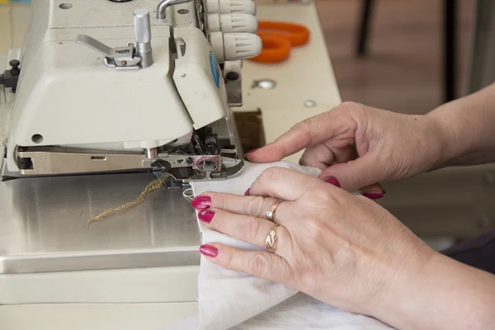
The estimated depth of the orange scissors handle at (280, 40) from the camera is ninety-two centimetres.
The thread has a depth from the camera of sixty-nine centimetres.
